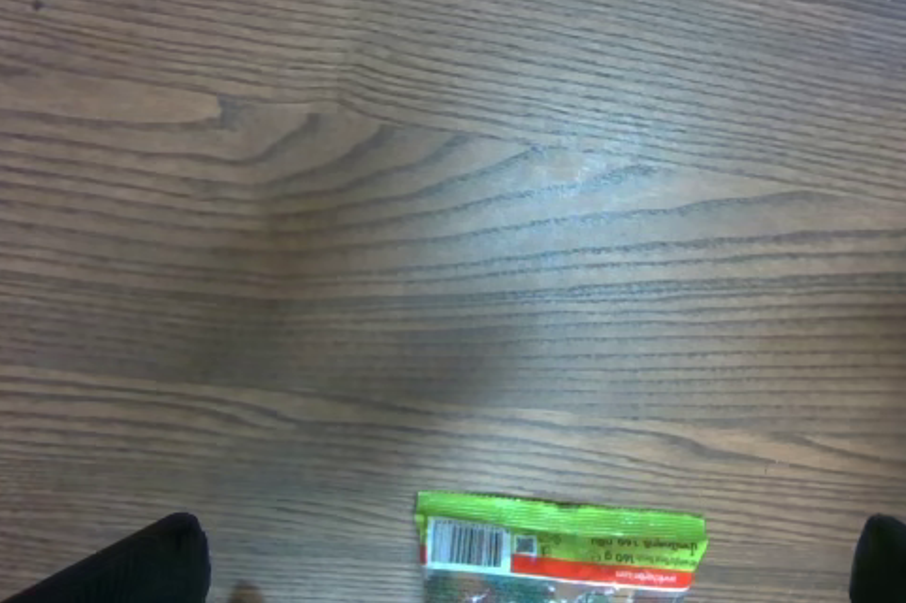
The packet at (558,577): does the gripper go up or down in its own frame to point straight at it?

Down

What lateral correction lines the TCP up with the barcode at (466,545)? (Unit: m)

0.026 m left

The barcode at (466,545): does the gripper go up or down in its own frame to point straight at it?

Down

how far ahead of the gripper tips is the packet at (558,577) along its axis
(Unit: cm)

14.9 cm

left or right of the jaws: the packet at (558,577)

Right

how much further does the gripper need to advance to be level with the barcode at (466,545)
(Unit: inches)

5.9 in

